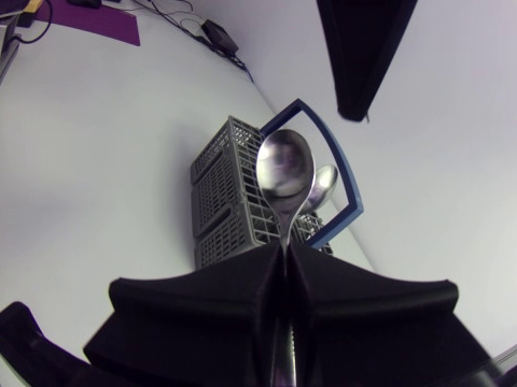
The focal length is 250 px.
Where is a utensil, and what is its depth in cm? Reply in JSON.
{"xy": [326, 172], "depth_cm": 25.7}
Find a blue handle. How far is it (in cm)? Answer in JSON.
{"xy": [298, 106], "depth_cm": 37.2}
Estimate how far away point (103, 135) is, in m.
0.287
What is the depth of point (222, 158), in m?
0.333
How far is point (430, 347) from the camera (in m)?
0.031
